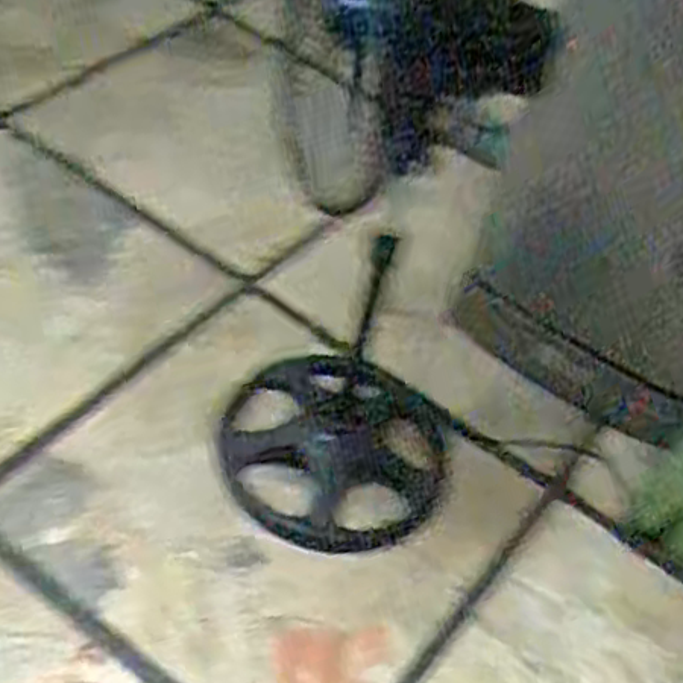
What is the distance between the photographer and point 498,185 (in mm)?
1536

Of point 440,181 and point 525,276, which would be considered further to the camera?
point 525,276

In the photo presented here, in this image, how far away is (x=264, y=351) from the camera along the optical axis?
1706mm

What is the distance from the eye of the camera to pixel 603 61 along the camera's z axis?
134.9cm

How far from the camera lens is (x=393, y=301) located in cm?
163.9

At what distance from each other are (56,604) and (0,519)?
159 mm

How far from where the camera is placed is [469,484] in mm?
1611

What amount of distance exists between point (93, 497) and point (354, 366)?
0.500 meters

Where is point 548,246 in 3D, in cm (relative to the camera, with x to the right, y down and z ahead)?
(34.2, -15.4, 161.9)

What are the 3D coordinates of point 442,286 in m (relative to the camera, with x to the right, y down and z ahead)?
(0.169, -0.091, 1.632)

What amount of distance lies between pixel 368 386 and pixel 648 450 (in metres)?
0.487

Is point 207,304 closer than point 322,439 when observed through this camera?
No

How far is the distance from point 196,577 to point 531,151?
2.702 feet

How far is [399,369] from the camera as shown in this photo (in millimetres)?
1670

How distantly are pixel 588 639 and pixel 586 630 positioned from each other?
0.050ft

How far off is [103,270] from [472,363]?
70.7 cm

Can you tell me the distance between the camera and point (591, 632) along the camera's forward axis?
4.749 feet

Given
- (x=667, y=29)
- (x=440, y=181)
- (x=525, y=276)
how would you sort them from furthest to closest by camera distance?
(x=525, y=276), (x=440, y=181), (x=667, y=29)

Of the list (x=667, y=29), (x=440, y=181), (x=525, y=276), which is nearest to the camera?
(x=667, y=29)

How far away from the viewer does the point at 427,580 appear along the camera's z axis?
1.470 m

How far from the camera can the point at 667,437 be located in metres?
1.596

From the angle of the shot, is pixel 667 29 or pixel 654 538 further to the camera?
pixel 654 538

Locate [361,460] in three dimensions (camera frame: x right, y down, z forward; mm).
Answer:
(34, 197, 1578)
